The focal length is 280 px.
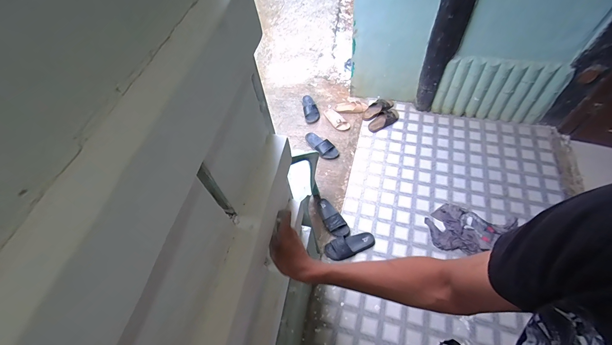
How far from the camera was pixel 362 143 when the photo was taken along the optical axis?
1990 mm

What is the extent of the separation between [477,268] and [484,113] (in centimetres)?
200.2

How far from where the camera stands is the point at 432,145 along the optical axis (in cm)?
196.7

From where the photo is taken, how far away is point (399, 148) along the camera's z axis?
1971 mm

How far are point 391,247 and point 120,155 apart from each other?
1540mm

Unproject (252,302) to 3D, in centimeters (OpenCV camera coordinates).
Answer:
(-10.7, 26.1, 56.3)

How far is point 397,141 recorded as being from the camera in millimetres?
2001

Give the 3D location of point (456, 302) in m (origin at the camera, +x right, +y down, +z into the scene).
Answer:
(0.224, 0.194, 0.419)

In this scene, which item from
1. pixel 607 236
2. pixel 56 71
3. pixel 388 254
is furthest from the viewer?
pixel 388 254

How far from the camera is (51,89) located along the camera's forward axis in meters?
0.372

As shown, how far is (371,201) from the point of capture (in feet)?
5.736

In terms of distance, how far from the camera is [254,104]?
0.462 m

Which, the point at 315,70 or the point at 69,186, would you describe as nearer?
the point at 69,186

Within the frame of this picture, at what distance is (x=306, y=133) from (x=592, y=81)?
1669 millimetres

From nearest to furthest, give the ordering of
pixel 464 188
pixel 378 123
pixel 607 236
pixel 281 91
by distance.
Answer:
pixel 607 236, pixel 464 188, pixel 378 123, pixel 281 91

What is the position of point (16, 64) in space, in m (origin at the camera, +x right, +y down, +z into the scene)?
(-0.362, -0.135, 0.351)

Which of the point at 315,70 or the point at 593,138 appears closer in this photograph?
the point at 593,138

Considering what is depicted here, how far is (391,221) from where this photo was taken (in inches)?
65.53

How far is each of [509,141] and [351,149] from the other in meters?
1.063

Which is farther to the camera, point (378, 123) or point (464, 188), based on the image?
point (378, 123)

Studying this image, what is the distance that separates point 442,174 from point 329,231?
82.2 centimetres

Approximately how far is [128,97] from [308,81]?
2.350 meters

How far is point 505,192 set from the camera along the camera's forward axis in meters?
1.691
